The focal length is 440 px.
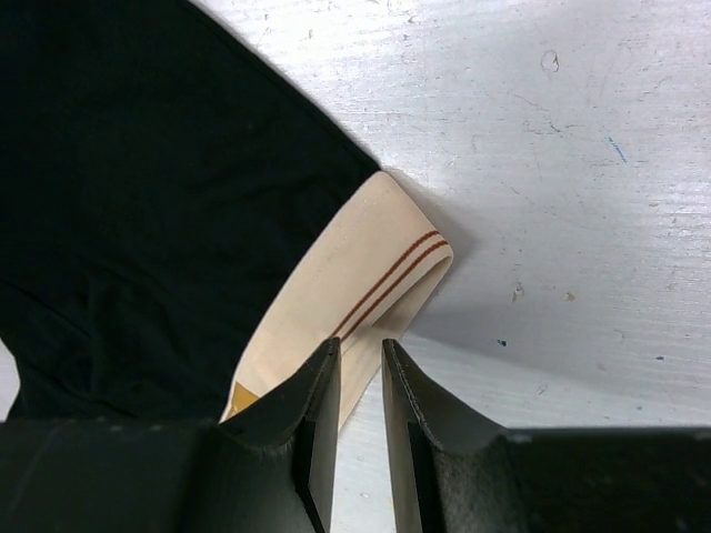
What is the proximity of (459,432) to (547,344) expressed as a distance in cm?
7.6

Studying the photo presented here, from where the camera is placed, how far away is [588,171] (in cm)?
11.5

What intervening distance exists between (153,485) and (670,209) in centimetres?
12.7

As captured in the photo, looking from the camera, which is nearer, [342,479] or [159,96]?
[159,96]

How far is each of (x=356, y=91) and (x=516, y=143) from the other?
4.9 centimetres

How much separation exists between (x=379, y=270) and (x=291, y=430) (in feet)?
0.246

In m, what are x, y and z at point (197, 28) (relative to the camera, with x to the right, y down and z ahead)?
(-0.054, -0.079, 0.140)

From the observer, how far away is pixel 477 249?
0.136 metres

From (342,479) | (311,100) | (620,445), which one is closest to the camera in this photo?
(620,445)

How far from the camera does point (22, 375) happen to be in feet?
0.856

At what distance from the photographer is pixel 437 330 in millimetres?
155

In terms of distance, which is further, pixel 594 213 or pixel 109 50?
pixel 109 50

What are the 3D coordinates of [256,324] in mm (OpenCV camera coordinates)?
(-46, 22, 184)

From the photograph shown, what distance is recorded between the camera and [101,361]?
0.745 feet

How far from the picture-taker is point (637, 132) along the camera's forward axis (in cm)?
10.7

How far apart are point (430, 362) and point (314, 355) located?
50mm

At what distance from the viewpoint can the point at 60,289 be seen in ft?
0.761

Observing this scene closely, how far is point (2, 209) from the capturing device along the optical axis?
210 millimetres

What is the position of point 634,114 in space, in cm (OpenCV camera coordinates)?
(6.6, -3.9, 10.6)

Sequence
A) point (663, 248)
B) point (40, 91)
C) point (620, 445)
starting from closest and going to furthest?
point (620, 445) → point (663, 248) → point (40, 91)

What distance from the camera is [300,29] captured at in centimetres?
12.8

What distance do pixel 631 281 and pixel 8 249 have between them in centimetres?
27.8

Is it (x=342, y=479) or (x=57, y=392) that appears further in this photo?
(x=57, y=392)
